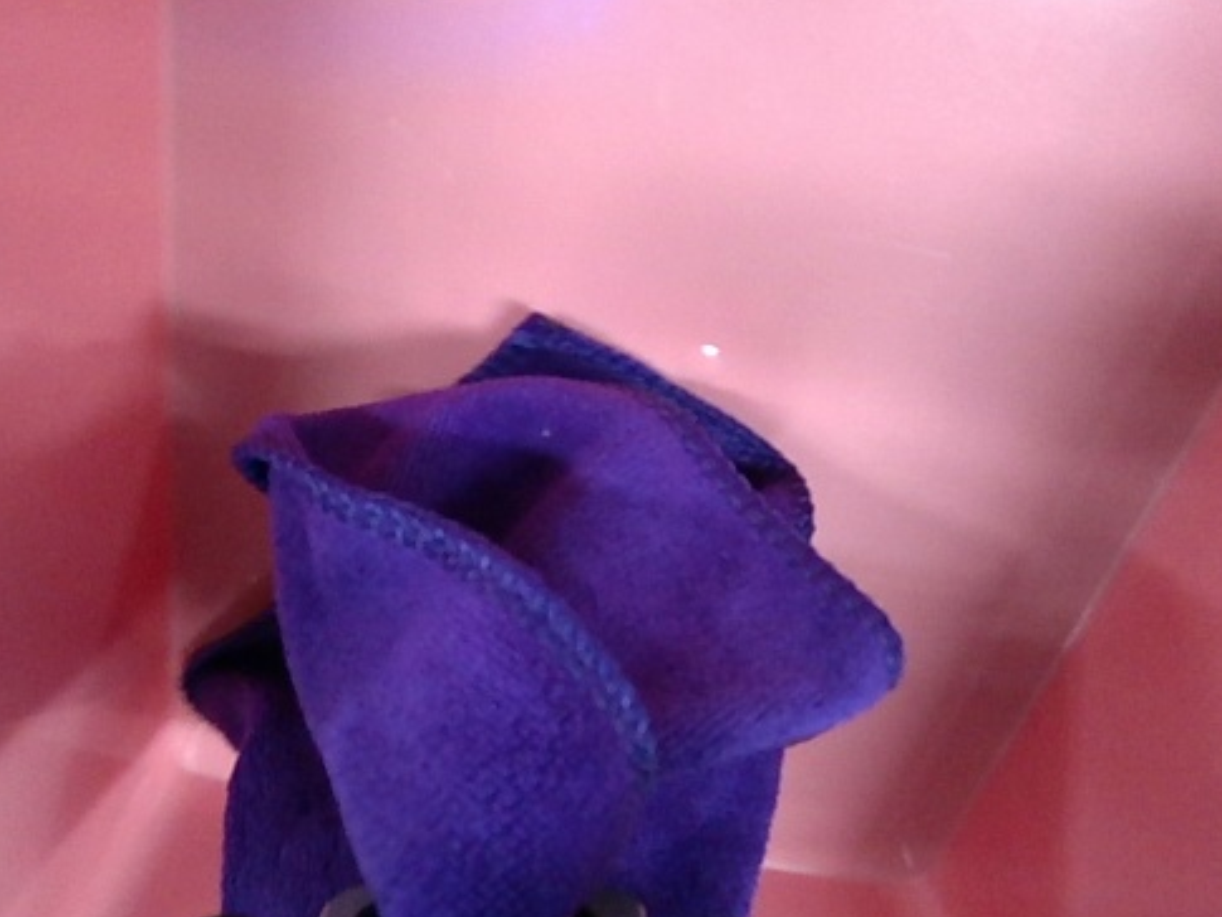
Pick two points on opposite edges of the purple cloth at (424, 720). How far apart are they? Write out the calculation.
Actual span ≈ 13.3 cm
Edge pixels: (224, 852), (797, 475)
Span in the image = √((797 − 224)² + (852 − 475)²) = 686 px
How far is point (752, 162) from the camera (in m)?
0.183
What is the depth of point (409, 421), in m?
0.168
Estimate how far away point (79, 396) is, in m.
0.176
